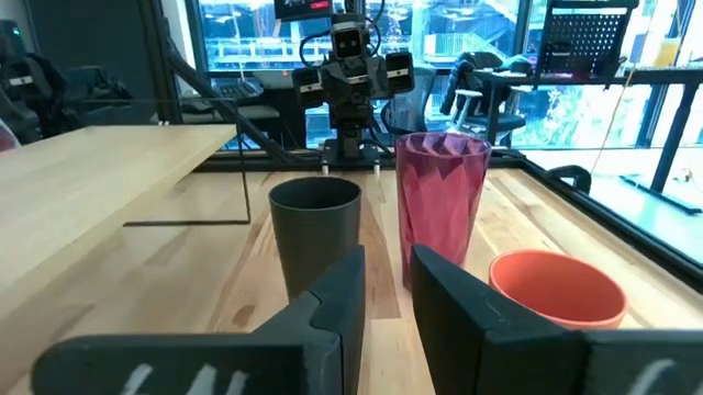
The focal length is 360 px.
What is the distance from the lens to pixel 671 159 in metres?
2.680

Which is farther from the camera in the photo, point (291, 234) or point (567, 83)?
point (567, 83)

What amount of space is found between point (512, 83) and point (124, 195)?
2557mm

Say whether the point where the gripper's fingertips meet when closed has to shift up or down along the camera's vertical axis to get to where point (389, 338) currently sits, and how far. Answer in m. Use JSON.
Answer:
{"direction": "down", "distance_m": 0.107}

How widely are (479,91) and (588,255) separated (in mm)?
3112

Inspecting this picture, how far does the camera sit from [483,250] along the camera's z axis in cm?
46.0

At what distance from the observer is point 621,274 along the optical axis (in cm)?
40.8

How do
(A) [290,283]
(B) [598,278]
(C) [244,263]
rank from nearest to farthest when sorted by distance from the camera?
1. (B) [598,278]
2. (A) [290,283]
3. (C) [244,263]

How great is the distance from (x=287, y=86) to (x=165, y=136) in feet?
2.340

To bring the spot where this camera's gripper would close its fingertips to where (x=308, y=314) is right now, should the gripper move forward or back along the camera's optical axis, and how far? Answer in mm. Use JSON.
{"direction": "back", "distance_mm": 45}

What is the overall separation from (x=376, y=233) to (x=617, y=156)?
4.044m

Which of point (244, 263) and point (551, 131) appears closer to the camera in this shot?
point (244, 263)

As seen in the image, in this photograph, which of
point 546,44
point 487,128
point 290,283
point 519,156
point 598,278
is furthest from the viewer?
point 487,128

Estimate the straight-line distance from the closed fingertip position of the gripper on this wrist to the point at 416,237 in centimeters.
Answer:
24.4

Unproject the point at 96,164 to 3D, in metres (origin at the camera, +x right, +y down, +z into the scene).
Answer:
(-0.235, -0.032, 0.317)

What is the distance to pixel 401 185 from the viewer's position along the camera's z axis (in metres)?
0.340

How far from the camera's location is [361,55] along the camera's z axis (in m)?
0.572

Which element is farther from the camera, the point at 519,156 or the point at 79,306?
the point at 519,156

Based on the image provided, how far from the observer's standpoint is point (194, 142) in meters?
0.392

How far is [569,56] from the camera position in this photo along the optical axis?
2.182 meters

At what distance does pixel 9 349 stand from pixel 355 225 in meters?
0.323

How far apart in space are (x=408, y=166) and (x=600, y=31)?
2.470 metres

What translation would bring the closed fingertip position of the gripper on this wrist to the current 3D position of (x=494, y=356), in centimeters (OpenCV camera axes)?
(1.1, 0.6, -5.3)

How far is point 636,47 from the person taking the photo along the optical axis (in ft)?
8.181

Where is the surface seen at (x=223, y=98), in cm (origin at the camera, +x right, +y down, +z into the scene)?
(-27.2, -20.5, 72.0)

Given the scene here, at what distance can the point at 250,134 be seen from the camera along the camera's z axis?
0.732 meters

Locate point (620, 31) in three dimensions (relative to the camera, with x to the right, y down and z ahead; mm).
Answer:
(1555, -999, 2100)
